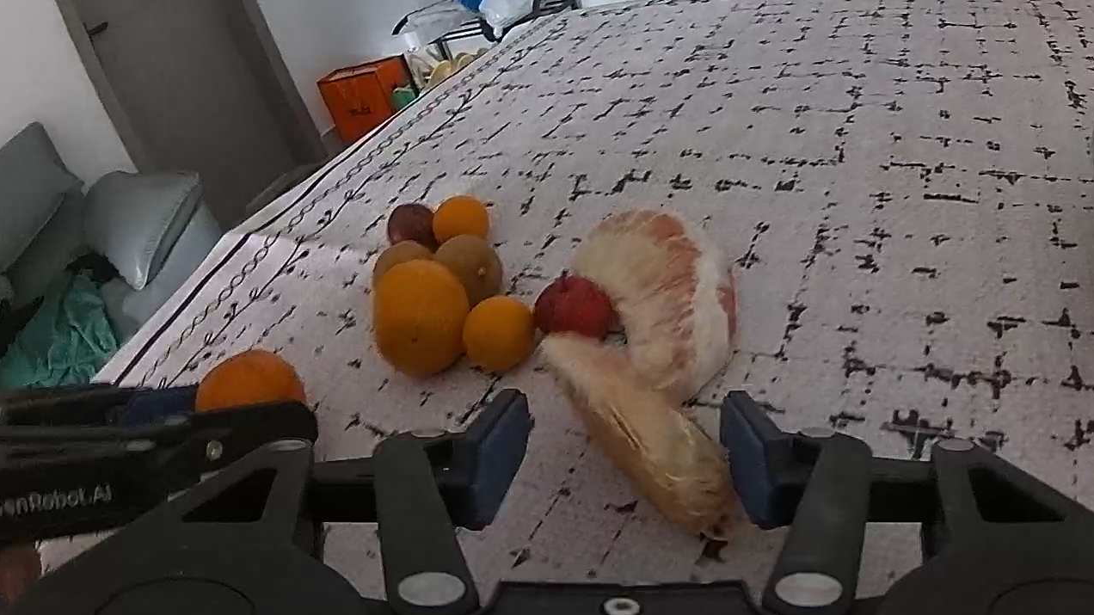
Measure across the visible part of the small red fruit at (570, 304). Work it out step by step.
Real span ≈ 2.5 cm
Endpoints: (536, 300), (612, 310)
Apparent span = √((612 - 536)² + (310 - 300)²) = 77 px
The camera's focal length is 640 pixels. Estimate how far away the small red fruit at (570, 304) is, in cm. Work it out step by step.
Depth = focal length · real span / apparent span = 640 · 2.5 / 77 = 20.8 cm
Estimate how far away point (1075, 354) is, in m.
0.149
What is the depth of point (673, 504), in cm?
13.7
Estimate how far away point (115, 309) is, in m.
1.236
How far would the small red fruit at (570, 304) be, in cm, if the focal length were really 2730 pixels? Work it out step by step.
Depth = focal length · real span / apparent span = 2730 · 2.5 / 77 = 88.6 cm
